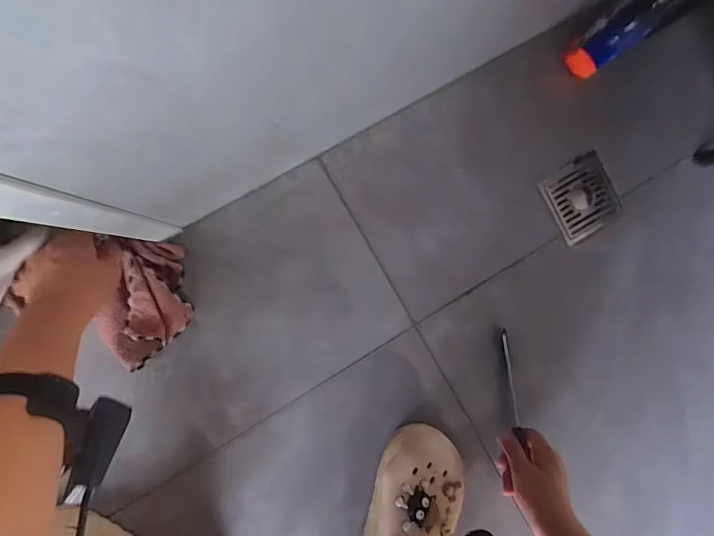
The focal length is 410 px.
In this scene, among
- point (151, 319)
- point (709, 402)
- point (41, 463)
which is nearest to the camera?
point (41, 463)

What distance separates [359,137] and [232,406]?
36.2cm

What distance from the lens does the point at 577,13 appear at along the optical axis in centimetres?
53.2

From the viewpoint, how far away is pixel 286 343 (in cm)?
50.2

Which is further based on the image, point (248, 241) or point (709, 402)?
point (709, 402)

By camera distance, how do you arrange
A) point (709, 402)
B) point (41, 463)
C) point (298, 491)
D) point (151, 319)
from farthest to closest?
point (709, 402), point (298, 491), point (151, 319), point (41, 463)

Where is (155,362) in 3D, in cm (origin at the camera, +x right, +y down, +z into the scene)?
(-23.1, 10.8, 46.8)

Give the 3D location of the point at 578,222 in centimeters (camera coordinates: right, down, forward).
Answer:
(30.0, -6.2, 55.5)

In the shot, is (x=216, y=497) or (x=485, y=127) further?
(x=485, y=127)

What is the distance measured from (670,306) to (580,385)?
0.667ft

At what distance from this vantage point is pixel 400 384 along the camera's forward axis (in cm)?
51.7

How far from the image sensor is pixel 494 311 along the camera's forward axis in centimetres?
52.6

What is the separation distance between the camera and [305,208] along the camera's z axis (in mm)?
501

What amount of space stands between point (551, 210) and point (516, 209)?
47 mm

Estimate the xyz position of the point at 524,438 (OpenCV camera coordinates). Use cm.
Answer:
(20.4, 20.8, 50.0)

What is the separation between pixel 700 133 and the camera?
1.804 ft

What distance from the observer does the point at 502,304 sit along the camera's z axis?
0.528 m

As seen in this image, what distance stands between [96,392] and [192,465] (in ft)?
0.453

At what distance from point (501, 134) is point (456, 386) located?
335mm

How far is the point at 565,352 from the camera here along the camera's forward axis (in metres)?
0.769

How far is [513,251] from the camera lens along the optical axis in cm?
54.5

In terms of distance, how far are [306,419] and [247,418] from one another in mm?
72

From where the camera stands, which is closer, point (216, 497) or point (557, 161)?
point (216, 497)
